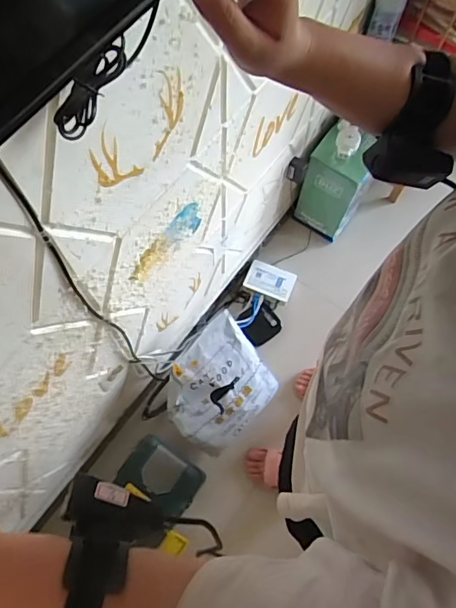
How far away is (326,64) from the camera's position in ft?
1.146

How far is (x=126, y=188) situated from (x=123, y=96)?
0.458 feet

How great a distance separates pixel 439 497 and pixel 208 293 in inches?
44.09

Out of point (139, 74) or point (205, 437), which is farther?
point (205, 437)

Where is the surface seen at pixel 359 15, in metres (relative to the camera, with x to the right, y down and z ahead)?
(0.280, -0.613, 1.031)

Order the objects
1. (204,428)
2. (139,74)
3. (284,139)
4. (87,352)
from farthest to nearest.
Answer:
(204,428)
(284,139)
(87,352)
(139,74)

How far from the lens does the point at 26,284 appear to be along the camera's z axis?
1.944 ft

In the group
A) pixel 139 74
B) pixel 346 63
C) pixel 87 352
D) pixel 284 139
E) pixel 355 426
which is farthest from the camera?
pixel 284 139

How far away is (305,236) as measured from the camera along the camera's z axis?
5.057 ft

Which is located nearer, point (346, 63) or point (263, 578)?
point (263, 578)

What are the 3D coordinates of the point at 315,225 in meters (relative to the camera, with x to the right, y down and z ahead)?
(0.273, -0.246, 1.517)

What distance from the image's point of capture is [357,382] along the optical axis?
322 mm

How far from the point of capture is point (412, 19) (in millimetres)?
1056

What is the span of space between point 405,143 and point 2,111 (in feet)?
1.484

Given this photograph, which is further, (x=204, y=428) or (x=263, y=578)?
(x=204, y=428)

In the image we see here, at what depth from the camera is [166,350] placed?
1276 millimetres

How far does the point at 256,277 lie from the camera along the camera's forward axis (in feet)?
4.770

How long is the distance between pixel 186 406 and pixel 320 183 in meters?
0.687

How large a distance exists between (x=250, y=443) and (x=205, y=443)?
28.9 cm

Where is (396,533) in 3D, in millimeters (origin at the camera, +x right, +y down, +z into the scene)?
(83, 113, 239)

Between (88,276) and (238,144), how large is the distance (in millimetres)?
377

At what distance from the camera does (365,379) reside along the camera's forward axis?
1.027 feet

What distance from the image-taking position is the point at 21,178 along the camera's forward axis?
1.569 ft
